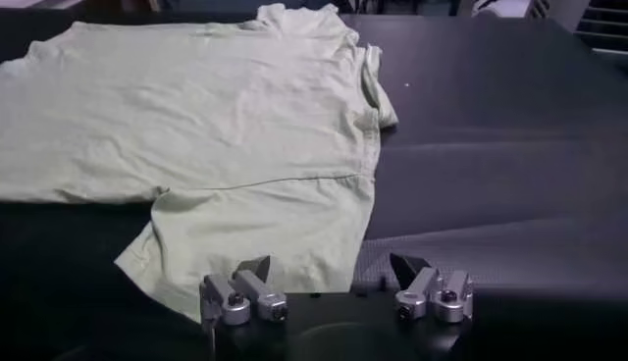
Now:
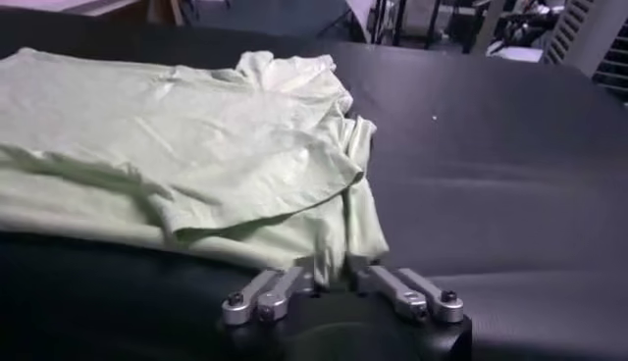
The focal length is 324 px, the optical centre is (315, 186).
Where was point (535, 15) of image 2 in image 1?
out of view
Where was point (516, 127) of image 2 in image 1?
[494, 89]
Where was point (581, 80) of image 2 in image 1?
[562, 35]
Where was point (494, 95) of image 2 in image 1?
[473, 59]
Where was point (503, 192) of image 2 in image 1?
[479, 157]
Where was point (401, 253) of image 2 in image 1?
[380, 225]
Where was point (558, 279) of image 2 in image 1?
[529, 236]
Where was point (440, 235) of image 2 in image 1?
[417, 205]
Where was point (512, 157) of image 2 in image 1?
[489, 121]
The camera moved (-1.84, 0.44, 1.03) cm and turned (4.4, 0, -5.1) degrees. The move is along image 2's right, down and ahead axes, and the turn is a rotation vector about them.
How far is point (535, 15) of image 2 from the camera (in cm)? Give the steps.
Match in image 1: out of view, so can't triangulate
Depth ≈ 127.3 cm
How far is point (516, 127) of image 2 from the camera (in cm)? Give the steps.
Match in image 1: (494, 89)
Lens distortion: small
With the camera's turn undone = (494, 89) rotated by (-4.4, 0, 5.1) degrees = (497, 131)
Parallax in x = 497 - 516 = -19 px
Pixels from centre = 497 - 315 = 182 px
Depth = (focal length × move right - pixels from centre × move ahead) / parallax = (324 × (-1.84) - 182 × 1.03) / (-19) = (-596.16 - 187.46) / (-19) = -783.62 / (-19) = 41.2 cm
